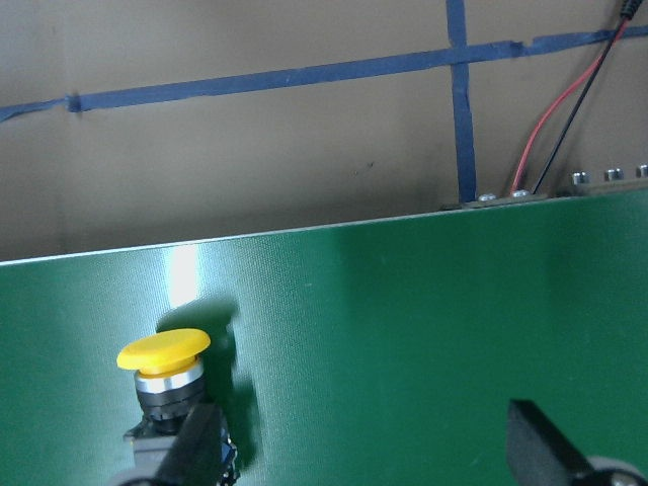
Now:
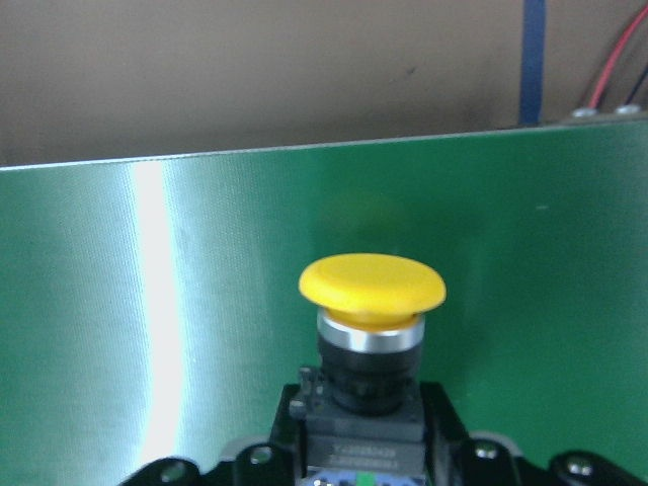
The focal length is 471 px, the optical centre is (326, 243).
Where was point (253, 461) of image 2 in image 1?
on the gripper
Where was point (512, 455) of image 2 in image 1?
on the gripper
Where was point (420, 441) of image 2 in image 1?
on the gripper
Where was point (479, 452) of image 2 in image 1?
on the gripper
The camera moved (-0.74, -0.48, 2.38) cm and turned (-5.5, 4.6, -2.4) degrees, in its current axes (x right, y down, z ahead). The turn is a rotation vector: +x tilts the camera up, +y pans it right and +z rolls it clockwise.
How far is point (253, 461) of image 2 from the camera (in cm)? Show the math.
Same point in image 1: it moves with the camera, so can't triangulate
Depth by eye ≈ 10.6 cm
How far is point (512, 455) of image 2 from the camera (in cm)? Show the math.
Same point in image 1: it moves with the camera, so can't triangulate
Depth by eye ≈ 10.6 cm
